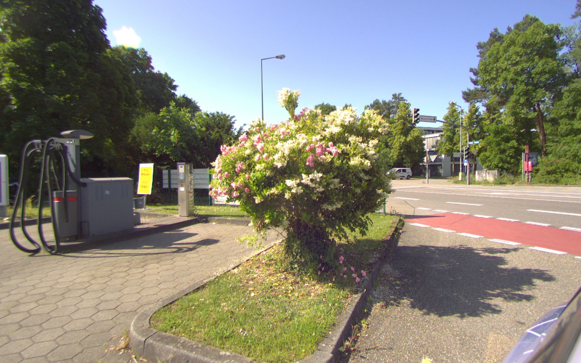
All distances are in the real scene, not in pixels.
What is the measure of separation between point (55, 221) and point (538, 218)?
1066cm

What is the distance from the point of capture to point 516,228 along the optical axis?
7065 millimetres

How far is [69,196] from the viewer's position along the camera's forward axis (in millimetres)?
5643

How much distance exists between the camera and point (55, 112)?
12100 mm

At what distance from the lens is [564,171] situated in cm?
2630

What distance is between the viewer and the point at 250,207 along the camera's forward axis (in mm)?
3601

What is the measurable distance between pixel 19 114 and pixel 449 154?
6553cm

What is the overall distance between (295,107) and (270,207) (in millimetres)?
1377

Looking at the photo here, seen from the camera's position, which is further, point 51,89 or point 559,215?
point 51,89

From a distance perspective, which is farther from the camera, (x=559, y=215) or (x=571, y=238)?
(x=559, y=215)

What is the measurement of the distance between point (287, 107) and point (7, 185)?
943cm

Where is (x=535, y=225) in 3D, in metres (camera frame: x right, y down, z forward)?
(5.69, 0.99, 7.33)

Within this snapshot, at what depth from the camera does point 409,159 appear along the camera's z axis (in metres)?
54.6

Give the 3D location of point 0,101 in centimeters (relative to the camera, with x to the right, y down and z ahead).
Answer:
(-1303, -345, 1378)

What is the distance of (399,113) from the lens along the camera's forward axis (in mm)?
53890

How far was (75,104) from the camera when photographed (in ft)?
41.7

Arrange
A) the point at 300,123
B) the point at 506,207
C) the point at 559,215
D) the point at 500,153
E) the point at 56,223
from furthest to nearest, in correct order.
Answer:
the point at 500,153, the point at 506,207, the point at 559,215, the point at 56,223, the point at 300,123

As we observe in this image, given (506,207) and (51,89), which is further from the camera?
(51,89)

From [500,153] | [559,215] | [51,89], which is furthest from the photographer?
[500,153]

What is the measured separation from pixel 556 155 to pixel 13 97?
126 feet

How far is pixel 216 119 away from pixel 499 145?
1109 inches

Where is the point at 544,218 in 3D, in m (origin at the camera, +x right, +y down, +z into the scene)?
(6.54, 0.90, 8.10)

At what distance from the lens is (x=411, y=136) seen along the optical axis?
51.1 m
